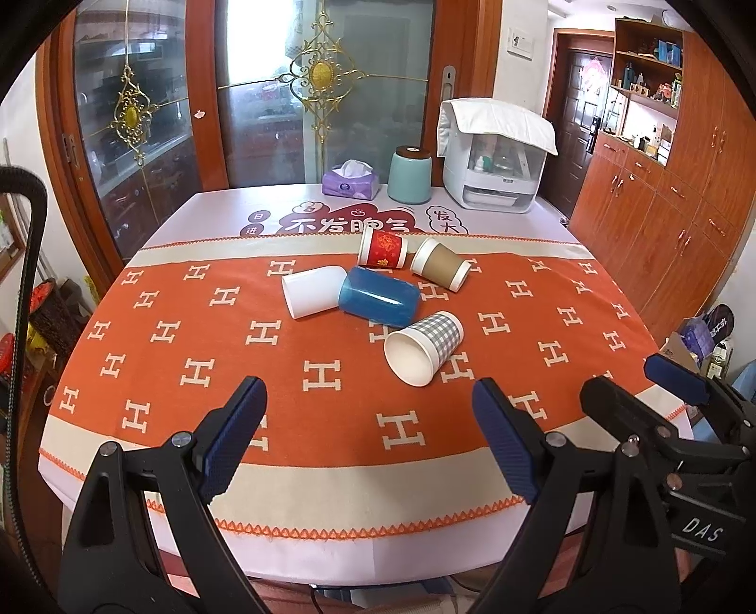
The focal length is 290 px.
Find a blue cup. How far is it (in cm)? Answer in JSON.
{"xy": [379, 302], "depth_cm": 39.0}
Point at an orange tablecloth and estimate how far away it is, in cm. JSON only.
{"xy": [189, 340], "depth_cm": 36.9}
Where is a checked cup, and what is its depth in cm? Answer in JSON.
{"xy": [424, 347], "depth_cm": 30.7}
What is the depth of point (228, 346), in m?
0.371
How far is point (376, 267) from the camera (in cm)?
51.4
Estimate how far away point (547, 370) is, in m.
0.362
